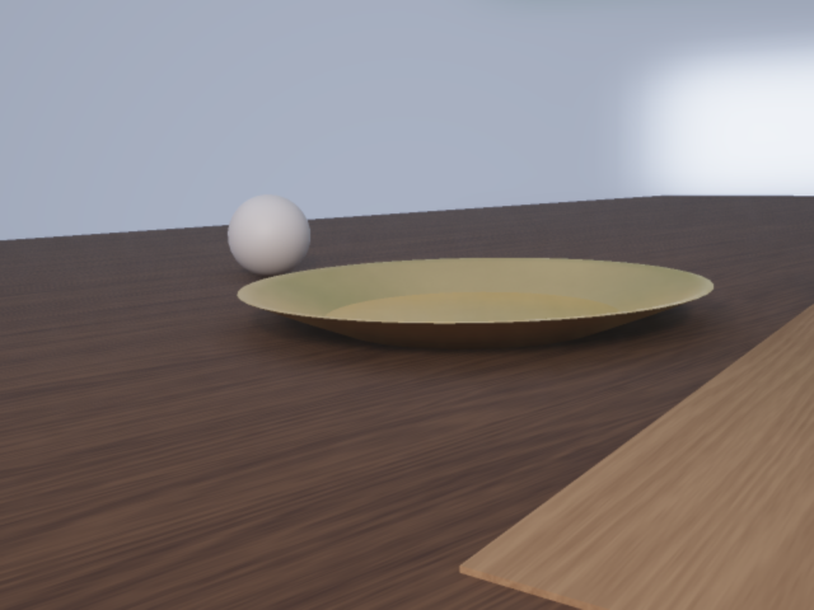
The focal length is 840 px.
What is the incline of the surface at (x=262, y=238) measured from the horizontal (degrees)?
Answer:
89
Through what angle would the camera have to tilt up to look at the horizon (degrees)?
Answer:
9
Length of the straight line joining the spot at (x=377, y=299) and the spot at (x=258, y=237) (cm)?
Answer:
12
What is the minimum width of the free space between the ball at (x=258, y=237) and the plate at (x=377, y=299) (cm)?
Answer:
8
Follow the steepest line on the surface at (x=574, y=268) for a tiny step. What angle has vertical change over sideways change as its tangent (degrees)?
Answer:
24
